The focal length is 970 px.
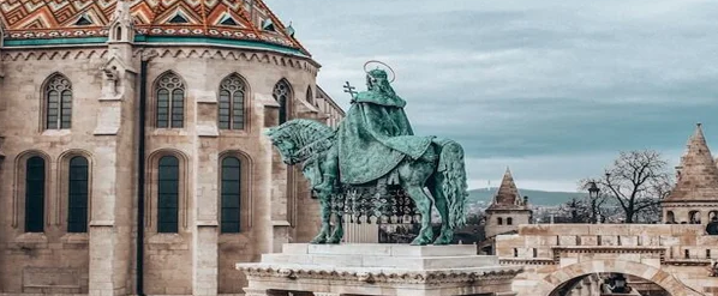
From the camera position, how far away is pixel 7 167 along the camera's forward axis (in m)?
34.0

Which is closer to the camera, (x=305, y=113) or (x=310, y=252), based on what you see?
(x=310, y=252)

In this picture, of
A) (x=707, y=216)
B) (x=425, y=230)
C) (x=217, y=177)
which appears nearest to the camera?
(x=425, y=230)

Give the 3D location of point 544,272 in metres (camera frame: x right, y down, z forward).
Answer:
(5.21, 3.50, 26.93)

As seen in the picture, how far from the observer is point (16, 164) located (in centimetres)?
3400

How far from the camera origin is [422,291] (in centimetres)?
1088

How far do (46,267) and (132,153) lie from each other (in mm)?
4925

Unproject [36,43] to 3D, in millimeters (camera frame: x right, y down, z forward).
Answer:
(-11079, -3581, 34014)

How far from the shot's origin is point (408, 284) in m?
10.9

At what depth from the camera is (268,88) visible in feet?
112

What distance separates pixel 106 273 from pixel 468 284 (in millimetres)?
22501

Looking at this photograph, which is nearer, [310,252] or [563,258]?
[310,252]

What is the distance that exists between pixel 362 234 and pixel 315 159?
4.54 ft

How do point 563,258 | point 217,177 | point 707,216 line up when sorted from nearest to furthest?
point 563,258, point 217,177, point 707,216

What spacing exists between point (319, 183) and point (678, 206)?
32.0 metres

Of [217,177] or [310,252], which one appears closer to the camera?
[310,252]

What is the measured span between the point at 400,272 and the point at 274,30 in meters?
25.7

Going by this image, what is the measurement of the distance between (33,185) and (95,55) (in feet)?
16.6

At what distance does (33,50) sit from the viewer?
34.1 meters

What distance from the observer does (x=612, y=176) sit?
58158 mm

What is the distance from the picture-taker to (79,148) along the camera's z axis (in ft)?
111

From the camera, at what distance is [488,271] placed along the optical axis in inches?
453

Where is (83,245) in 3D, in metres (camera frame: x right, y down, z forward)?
(-9.42, 3.34, 33.53)
